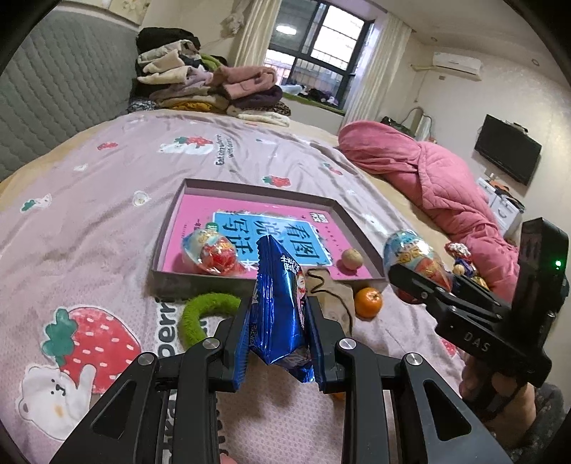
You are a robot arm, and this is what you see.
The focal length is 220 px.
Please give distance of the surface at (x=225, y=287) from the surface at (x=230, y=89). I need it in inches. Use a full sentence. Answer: Between the surface at (x=225, y=287) and the surface at (x=230, y=89), the distance is 46.8 in.
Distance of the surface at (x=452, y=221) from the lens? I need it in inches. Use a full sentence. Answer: Seen from the camera, the surface at (x=452, y=221) lies at a depth of 23.9 in.
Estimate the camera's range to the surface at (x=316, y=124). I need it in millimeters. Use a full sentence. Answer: The surface at (x=316, y=124) sits 2722 mm from the camera.
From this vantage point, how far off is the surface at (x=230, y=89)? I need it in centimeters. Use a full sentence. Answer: From the viewpoint of this photo, the surface at (x=230, y=89) is 96.5 cm away.
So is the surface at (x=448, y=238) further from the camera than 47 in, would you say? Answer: No
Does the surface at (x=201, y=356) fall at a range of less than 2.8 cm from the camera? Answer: No
